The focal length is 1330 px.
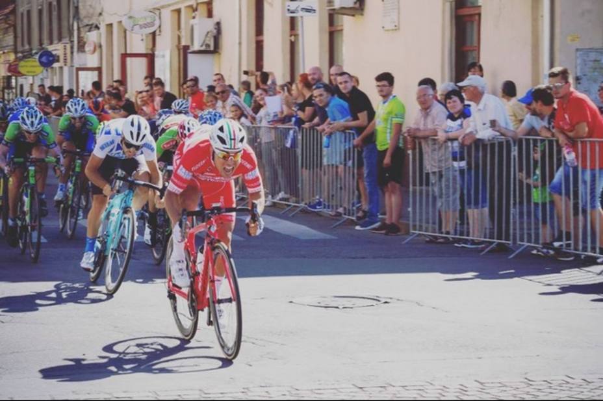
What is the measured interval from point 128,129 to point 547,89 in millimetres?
4679

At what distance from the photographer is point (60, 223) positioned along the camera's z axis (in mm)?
17359

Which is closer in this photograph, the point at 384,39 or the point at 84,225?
the point at 84,225

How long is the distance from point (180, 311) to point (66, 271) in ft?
12.5

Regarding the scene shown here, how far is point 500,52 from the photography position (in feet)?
65.7

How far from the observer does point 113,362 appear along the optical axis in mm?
8469

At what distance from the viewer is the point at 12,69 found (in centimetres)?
5431

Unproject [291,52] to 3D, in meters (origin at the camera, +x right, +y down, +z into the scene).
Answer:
(-0.22, -3.26, 29.44)

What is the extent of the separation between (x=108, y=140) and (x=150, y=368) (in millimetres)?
4117

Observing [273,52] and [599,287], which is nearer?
[599,287]

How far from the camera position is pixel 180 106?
17016 millimetres

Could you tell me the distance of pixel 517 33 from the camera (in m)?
19.6

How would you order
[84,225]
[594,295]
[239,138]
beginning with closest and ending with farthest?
1. [239,138]
2. [594,295]
3. [84,225]

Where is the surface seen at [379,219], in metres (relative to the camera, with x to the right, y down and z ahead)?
(0.99, 0.25, 17.08)

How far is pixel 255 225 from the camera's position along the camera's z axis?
896cm

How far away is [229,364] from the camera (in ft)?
27.3

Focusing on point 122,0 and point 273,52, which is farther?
point 122,0

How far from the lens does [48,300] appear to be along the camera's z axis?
11148mm

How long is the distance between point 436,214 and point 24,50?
5421 cm

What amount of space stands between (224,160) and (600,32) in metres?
10.9

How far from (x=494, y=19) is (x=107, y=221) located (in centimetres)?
984

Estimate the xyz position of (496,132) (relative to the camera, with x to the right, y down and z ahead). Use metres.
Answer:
(2.11, -0.74, 14.45)

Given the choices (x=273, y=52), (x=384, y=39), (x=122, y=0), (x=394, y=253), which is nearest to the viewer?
(x=394, y=253)
